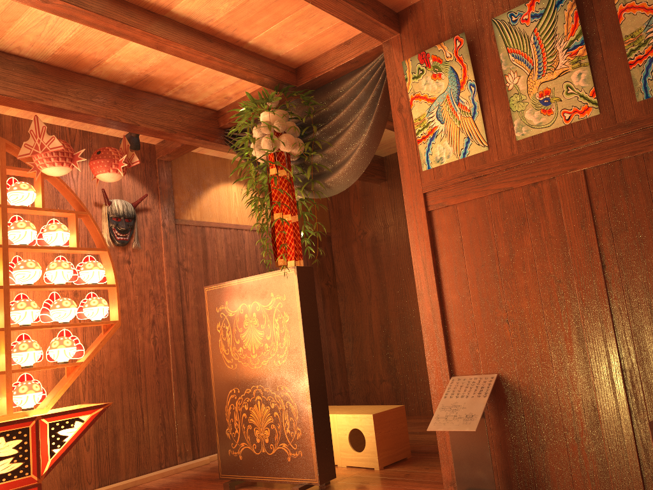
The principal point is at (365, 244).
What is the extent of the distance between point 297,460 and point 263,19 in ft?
7.91

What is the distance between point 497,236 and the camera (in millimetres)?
2704

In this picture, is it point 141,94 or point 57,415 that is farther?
point 141,94

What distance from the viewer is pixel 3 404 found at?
9.48ft

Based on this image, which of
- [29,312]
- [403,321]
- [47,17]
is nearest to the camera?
[47,17]

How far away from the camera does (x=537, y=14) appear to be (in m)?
2.55

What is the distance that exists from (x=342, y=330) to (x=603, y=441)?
3.76 metres

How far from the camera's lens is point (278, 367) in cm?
325

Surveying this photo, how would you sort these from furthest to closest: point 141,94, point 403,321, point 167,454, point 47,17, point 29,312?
point 403,321
point 167,454
point 141,94
point 29,312
point 47,17

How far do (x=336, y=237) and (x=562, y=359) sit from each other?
12.3 feet

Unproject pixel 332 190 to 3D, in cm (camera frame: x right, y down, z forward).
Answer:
(-21, -34, 347)

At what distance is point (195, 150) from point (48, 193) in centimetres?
128

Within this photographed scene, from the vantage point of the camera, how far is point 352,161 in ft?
10.9

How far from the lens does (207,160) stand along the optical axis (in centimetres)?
495

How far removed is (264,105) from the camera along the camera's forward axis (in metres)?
3.49

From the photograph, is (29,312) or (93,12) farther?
(29,312)

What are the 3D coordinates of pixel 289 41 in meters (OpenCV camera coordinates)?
(-0.44, -1.18, 3.26)

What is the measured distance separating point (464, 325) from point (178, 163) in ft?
9.87

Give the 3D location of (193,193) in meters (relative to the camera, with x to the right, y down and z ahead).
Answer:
(-1.46, -0.43, 4.77)

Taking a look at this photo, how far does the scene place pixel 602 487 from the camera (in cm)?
236

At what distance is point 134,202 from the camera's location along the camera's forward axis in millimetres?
4265

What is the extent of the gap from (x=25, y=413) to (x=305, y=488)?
4.98ft

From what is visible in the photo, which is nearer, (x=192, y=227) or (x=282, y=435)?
(x=282, y=435)
